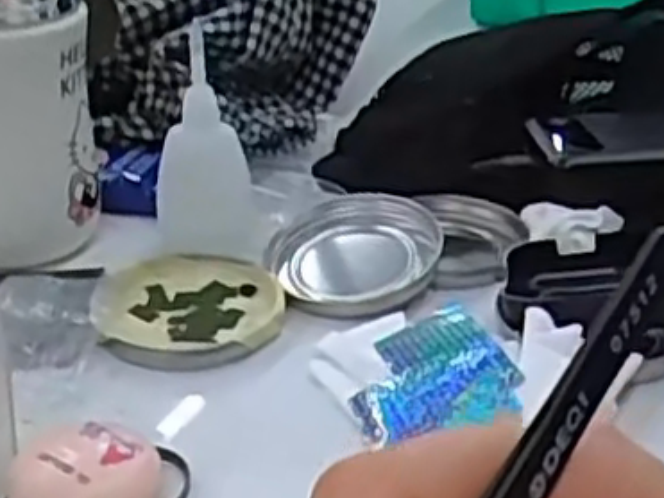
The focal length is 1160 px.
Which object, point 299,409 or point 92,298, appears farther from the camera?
point 92,298

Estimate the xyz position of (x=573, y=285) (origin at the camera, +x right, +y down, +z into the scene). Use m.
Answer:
(0.103, 0.016, 0.501)

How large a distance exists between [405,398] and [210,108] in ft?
0.557

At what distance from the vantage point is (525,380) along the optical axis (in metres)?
0.414

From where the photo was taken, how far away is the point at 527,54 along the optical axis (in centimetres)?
65.3

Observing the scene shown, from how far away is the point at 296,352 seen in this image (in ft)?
1.521

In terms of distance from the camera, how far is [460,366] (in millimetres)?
425

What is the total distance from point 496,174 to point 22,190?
0.742ft

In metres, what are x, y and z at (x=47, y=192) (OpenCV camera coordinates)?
(-0.130, -0.026, 0.524)

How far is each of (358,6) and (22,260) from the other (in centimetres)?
26.1

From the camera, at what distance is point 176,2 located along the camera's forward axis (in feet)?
2.027

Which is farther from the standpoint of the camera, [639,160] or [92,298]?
[639,160]

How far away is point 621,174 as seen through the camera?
541mm

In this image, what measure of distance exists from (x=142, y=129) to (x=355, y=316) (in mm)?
196

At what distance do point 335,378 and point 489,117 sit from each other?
0.220 m

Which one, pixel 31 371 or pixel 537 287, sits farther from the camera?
pixel 537 287

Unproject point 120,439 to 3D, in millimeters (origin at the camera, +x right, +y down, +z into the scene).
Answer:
(-70, 63, 382)

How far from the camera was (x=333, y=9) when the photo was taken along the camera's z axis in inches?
26.79

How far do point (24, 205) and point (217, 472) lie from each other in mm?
187

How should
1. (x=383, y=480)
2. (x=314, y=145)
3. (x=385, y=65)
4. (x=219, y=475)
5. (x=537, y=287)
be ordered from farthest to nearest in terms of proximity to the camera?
(x=385, y=65) → (x=314, y=145) → (x=537, y=287) → (x=219, y=475) → (x=383, y=480)

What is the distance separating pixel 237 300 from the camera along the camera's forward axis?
19.92 inches

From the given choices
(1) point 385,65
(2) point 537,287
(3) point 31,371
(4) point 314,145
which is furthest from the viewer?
(1) point 385,65

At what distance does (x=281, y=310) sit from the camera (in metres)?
0.489
